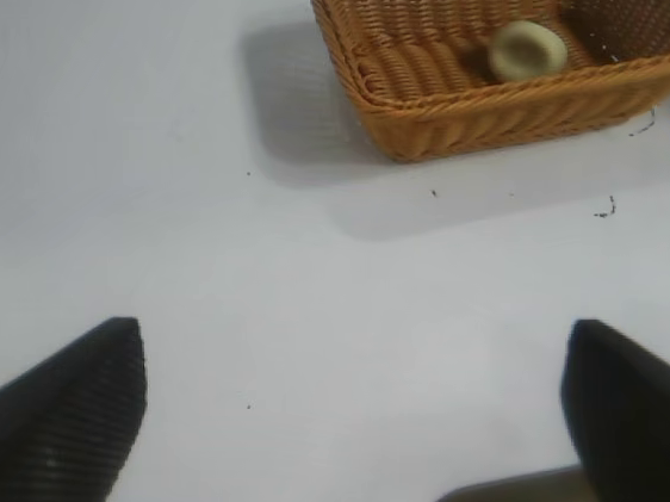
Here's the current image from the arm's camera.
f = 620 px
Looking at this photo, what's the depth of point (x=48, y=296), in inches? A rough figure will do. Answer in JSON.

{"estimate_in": 15}

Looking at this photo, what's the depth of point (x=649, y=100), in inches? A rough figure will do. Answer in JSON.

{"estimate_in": 17}

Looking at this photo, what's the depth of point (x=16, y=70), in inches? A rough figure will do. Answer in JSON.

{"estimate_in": 20}

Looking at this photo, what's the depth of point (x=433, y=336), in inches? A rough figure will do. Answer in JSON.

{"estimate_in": 14}

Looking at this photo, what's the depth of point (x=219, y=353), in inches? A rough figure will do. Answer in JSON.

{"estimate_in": 14}

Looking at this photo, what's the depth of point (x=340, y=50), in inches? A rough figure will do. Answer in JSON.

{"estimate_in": 15}

